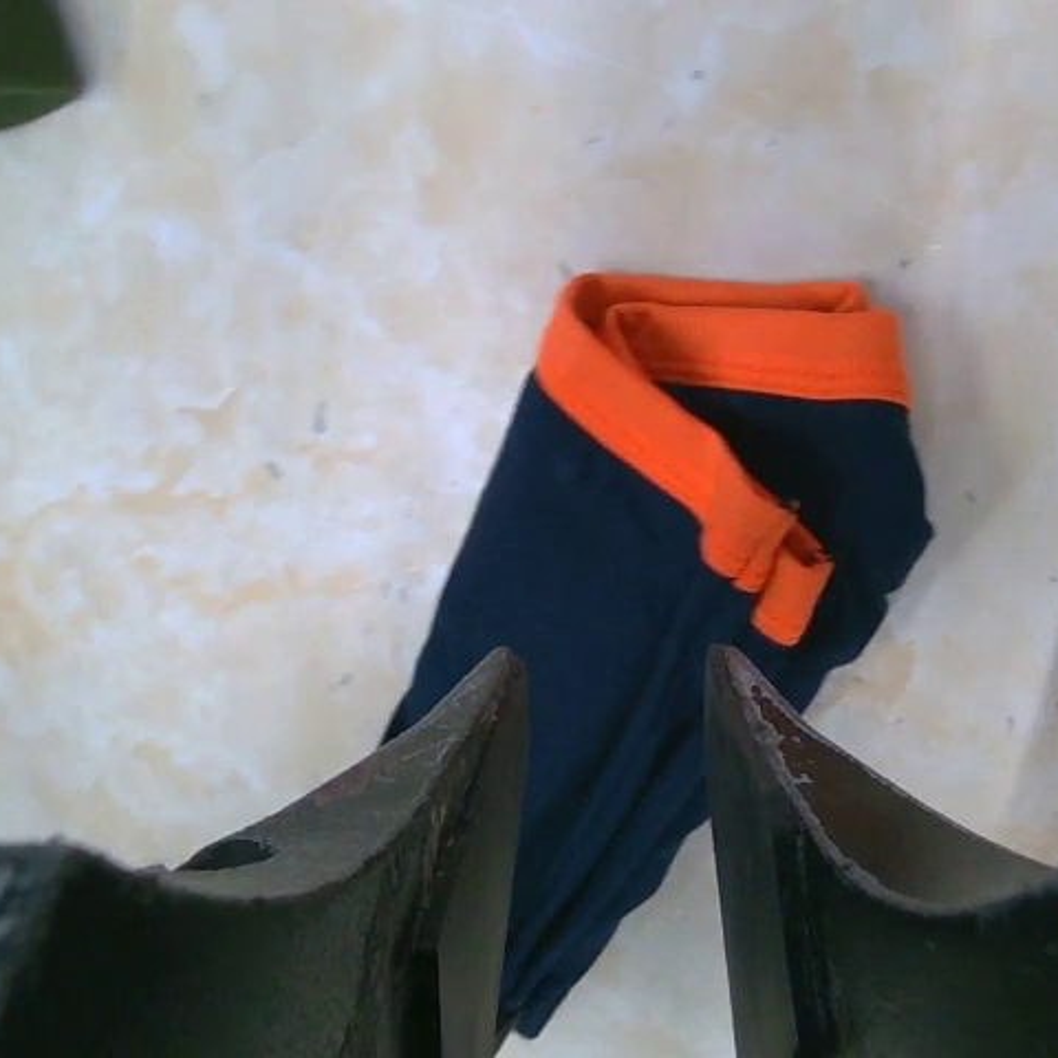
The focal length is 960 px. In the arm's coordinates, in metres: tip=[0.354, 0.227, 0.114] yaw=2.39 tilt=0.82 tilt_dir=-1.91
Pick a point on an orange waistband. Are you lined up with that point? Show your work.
Orange waistband: pixel (787, 340)
Where the gripper would land if it went straight down: (756, 582)
Gap right in the picture ~ 0.005 m
Gap up in the picture ~ 0.055 m
Picture right, in the arm's axes = (cos(yaw), sin(yaw)) = (cos(2.39), sin(2.39)) = (-0.731, 0.683)
Picture up, in the arm's axes = (-sin(yaw), cos(yaw)) = (-0.683, -0.731)
Move = gap right * picture right + gap up * picture up = 0.005 * (-0.731, 0.683) + 0.055 * (-0.683, -0.731) = (-0.041, -0.037) m
Target = tip + move = (0.354, 0.227) + (-0.041, -0.037) = (0.313, 0.190) m
Length of the move = sqrt((-0.041)**2 + (-0.037)**2) = 0.055 m
Lined up (within 0.02 m)? 0.055 >= 0.02, so no
